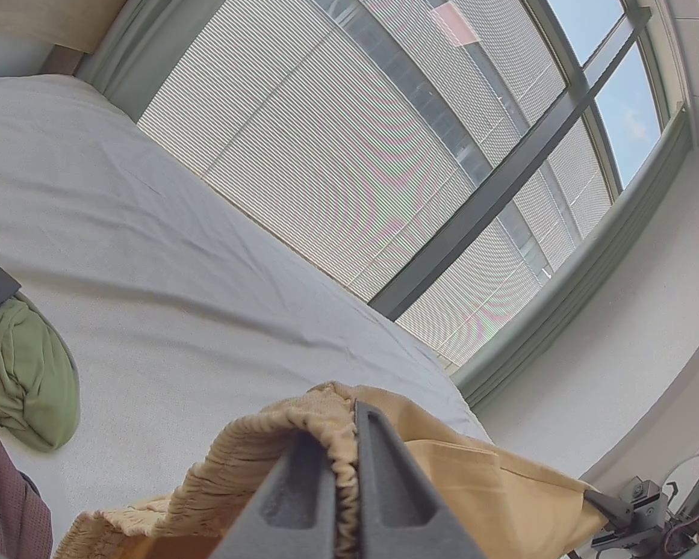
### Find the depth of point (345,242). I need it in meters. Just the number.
1.419

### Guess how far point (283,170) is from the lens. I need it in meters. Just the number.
1.171

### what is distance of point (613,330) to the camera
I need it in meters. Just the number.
1.660

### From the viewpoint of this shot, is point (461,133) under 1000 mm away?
no

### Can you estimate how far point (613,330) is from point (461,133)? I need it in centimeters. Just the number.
159.4

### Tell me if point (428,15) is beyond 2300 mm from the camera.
no

